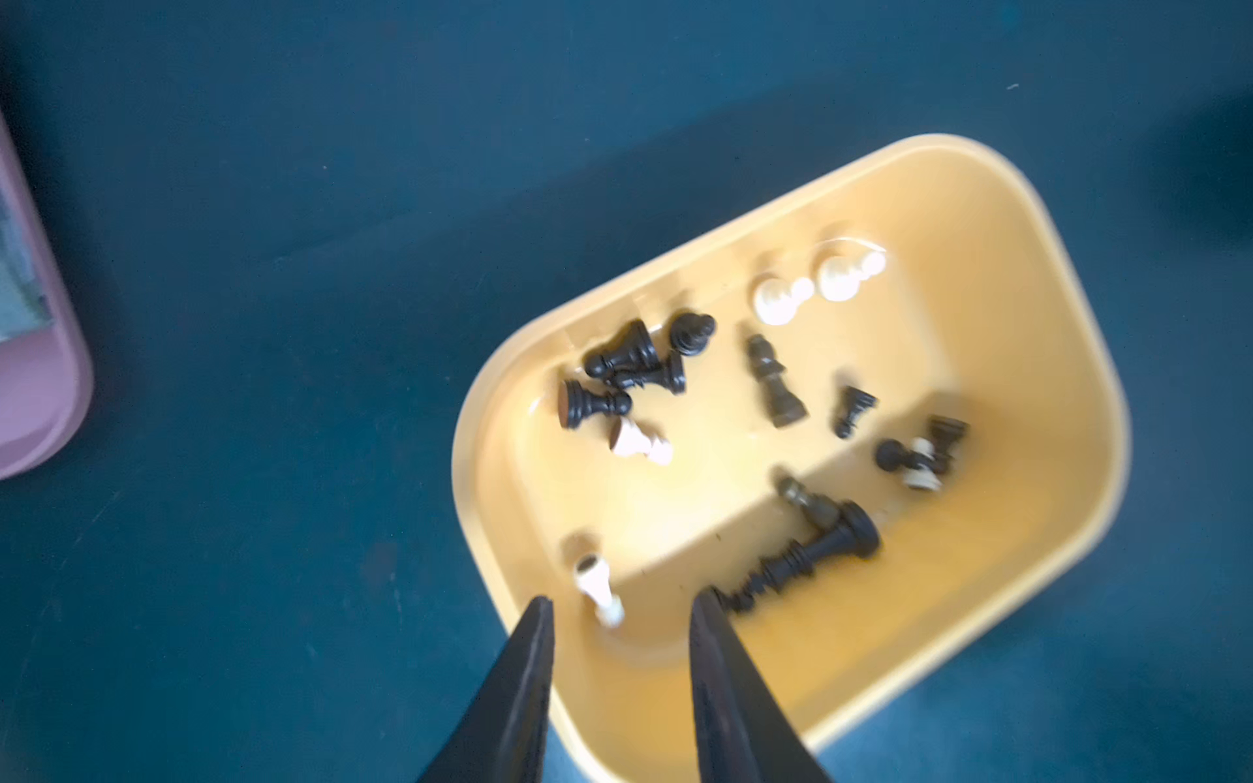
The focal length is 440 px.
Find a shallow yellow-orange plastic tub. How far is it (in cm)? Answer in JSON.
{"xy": [968, 335], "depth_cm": 20.8}
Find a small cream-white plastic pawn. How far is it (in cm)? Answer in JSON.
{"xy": [776, 295], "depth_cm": 21.0}
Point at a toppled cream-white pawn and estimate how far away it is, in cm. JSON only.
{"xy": [628, 442], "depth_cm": 19.7}
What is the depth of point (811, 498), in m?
0.208
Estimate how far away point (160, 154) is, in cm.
18.3
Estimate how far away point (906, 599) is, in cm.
17.5
